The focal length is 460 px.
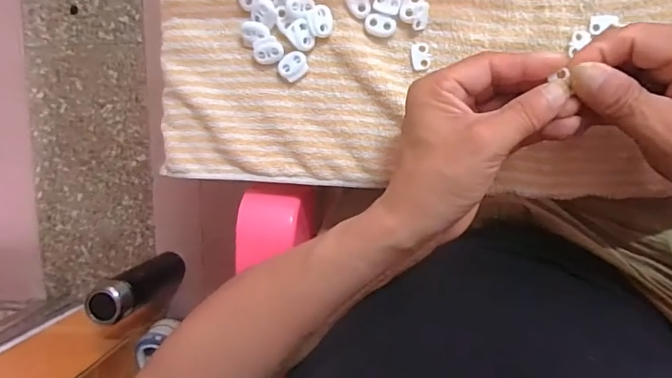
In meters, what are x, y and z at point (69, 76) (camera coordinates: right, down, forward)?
(-0.525, -0.221, 0.903)

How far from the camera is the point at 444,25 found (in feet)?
1.08

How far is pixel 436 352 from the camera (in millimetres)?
301

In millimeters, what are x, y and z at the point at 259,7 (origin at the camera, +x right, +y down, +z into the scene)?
(-56, -131, 332)

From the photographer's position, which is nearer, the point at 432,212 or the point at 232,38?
the point at 432,212

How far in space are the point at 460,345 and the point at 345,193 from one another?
15.2 cm

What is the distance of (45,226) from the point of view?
0.91 metres

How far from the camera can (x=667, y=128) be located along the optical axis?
9.44 inches

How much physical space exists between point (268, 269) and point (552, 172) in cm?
20.8

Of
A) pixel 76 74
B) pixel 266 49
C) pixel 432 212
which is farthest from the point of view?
pixel 76 74

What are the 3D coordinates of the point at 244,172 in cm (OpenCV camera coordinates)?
(-7.0, -1.3, 35.3)

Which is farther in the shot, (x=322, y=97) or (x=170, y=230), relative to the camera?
(x=170, y=230)

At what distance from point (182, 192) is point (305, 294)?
2.187 ft

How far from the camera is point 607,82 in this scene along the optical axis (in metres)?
0.26

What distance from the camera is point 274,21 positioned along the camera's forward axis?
33.3cm

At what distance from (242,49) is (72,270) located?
80.0cm

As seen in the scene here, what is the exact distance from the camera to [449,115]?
266mm

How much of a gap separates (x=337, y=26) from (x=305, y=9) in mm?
26

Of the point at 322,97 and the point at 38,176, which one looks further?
the point at 38,176

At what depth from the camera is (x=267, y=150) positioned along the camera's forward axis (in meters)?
0.35

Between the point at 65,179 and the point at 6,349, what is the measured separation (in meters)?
0.33

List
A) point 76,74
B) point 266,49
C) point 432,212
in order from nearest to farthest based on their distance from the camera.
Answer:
1. point 432,212
2. point 266,49
3. point 76,74

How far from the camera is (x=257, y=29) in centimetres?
33.5
